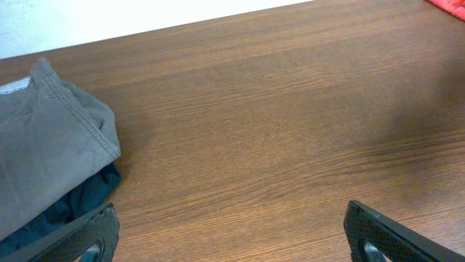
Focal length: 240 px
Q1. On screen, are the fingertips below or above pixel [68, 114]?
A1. below

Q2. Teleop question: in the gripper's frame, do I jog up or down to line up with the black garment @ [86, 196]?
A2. down

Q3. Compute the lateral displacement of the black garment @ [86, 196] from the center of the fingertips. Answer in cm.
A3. 19.5 cm to the left

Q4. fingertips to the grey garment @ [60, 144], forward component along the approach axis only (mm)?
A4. 189 mm

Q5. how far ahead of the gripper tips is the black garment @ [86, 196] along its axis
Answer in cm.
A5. 16.9 cm

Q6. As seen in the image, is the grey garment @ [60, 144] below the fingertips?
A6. no

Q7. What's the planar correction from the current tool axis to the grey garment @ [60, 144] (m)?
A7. 0.220 m to the left / 0.074 m down

